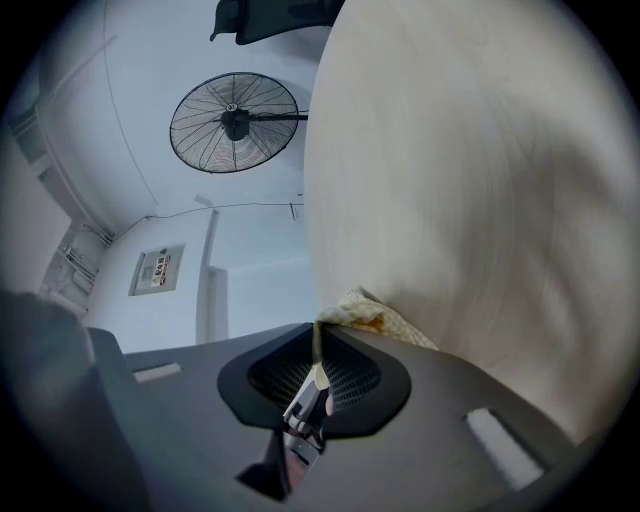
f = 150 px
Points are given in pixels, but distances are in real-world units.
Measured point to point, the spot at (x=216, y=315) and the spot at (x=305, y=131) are 159.3 centimetres apart.
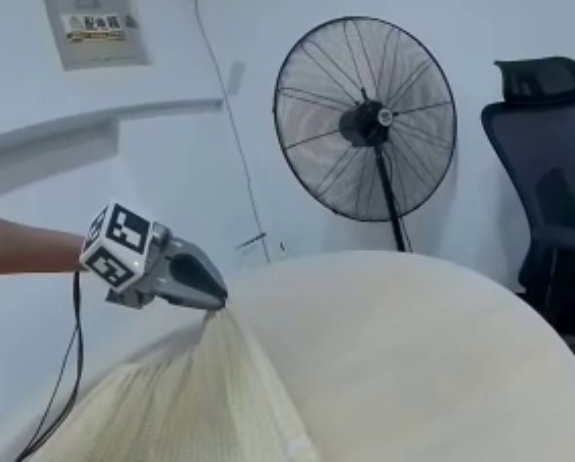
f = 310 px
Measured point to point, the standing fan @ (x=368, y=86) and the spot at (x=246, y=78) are 80.8 centimetres apart.
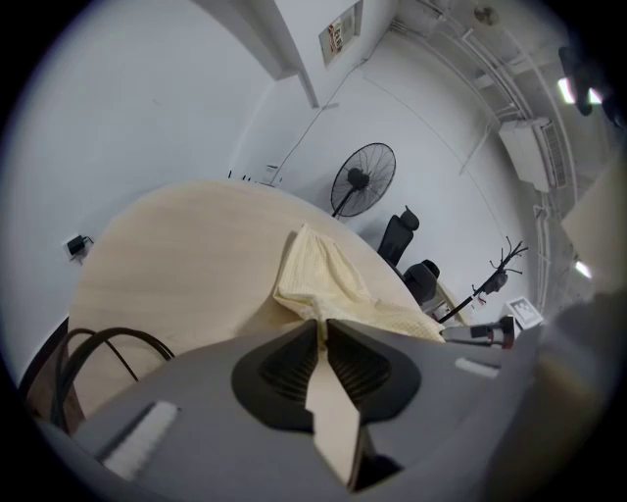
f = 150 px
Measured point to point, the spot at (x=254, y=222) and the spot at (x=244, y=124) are 93.1 centimetres apart.
